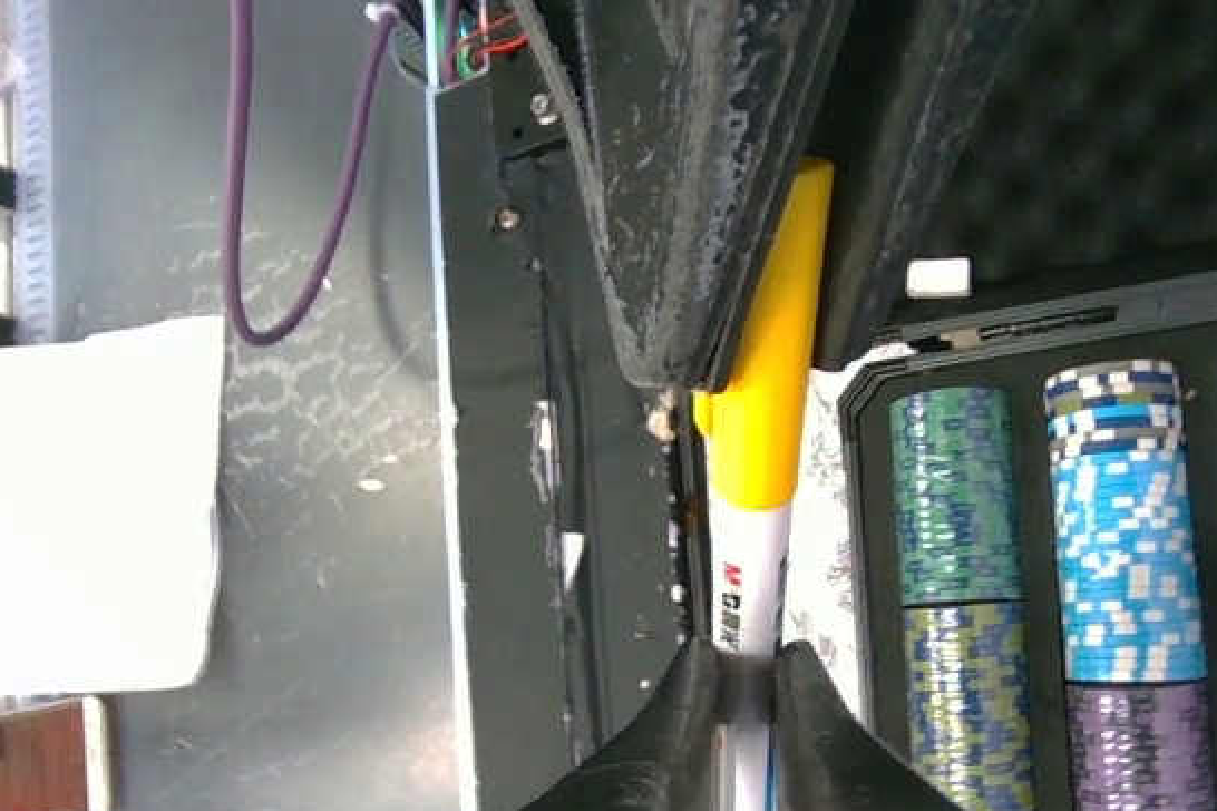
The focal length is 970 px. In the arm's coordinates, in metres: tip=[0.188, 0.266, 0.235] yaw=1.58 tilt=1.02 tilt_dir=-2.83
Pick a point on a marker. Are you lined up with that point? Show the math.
Marker: pixel (747, 417)
Going straight down, the gripper lands at: (986, 639)
Gap right in the picture: about 0.018 m (as if seen from straight overhead; perspective puts the point's pixel left of the landing spot)
Gap up in the picture: about 0.030 m
Picture right, in the arm's axes = (cos(yaw), sin(yaw)) = (cos(1.58), sin(1.58)) = (-0.009, 1.000)
Picture up, in the arm's axes = (-sin(yaw), cos(yaw)) = (-1.000, -0.009)
Move = gap right * picture right + gap up * picture up = 0.018 * (-0.009, 1.000) + 0.030 * (-1.000, -0.009) = (-0.030, 0.018) m
Target = tip + move = (0.188, 0.266) + (-0.030, 0.018) = (0.158, 0.284) m
Length of the move = sqrt((-0.030)^2 + 0.018^2) = 0.035 m
Lined up (within 0.02 m)? 0.035 >= 0.02, so no
